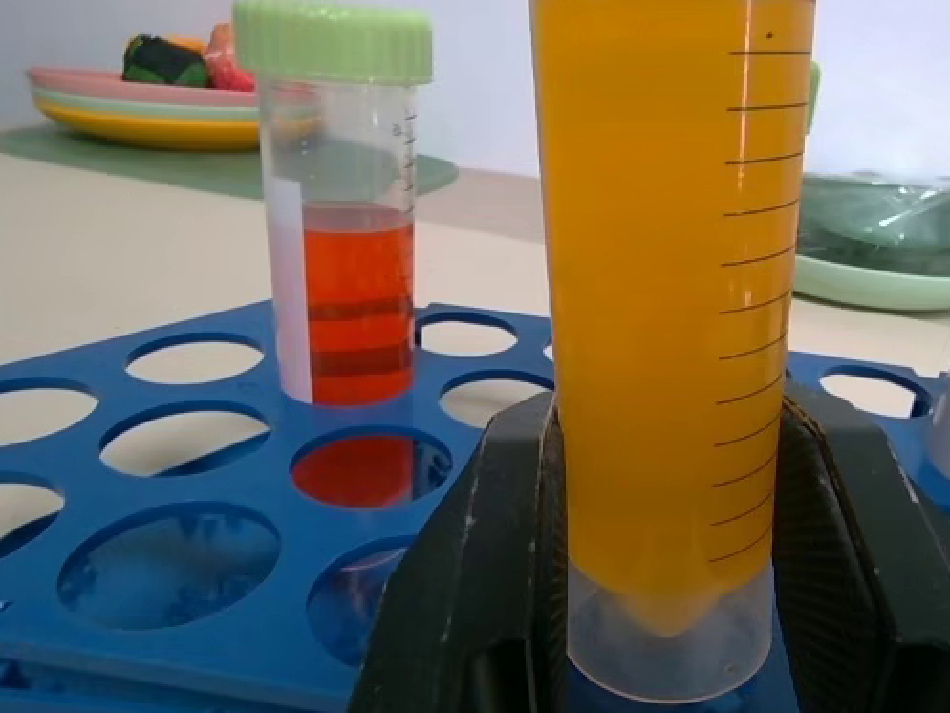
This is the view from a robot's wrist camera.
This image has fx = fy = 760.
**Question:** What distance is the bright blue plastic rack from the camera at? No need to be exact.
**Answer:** It's about 0.10 meters away.

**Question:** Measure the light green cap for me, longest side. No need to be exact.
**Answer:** It measures roughly 0.04 meters.

